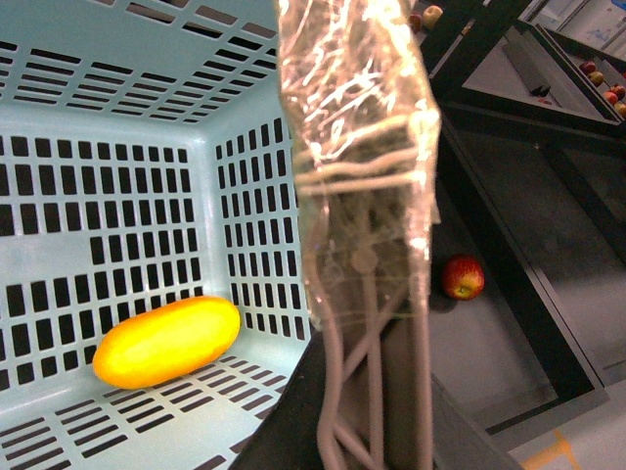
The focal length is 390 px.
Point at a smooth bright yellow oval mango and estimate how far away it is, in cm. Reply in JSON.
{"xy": [159, 345], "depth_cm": 28.5}
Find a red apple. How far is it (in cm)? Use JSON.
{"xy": [462, 276], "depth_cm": 71.8}
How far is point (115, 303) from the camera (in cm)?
30.3
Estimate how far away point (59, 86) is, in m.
0.251
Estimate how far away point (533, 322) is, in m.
0.745
